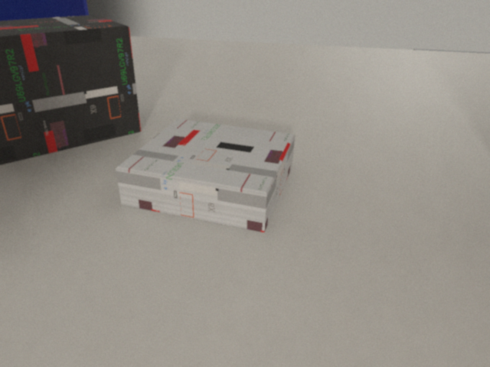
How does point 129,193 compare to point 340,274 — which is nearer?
point 340,274

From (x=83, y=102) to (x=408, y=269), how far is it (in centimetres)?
23.2

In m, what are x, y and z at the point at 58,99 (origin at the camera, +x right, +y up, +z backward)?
(-0.125, 0.056, -0.270)

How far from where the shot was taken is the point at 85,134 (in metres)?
0.291

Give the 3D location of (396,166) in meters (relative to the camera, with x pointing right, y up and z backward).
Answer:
(0.105, 0.012, -0.277)

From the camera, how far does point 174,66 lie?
1.647ft

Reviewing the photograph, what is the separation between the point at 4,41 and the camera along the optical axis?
238 mm

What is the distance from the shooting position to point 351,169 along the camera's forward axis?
0.891 feet

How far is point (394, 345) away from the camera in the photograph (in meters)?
0.150

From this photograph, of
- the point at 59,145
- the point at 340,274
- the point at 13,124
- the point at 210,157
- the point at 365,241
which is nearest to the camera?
the point at 340,274

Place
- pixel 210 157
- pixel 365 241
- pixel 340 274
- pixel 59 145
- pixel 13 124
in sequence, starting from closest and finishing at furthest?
pixel 340 274, pixel 365 241, pixel 210 157, pixel 13 124, pixel 59 145

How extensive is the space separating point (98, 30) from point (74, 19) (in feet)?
0.152

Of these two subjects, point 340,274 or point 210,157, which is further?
point 210,157

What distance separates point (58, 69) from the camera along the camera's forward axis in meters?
0.262

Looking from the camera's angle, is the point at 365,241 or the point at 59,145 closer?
the point at 365,241

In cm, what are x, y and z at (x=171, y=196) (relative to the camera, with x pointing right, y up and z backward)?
(-3.9, -0.7, -21.3)

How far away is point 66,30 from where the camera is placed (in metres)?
0.259

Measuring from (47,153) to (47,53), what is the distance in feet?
0.222

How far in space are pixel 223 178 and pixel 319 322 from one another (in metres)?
0.085

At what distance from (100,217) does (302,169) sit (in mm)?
131

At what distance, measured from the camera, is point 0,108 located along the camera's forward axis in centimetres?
25.1

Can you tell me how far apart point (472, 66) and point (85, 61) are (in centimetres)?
49.8

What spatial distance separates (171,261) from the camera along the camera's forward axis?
0.187 meters
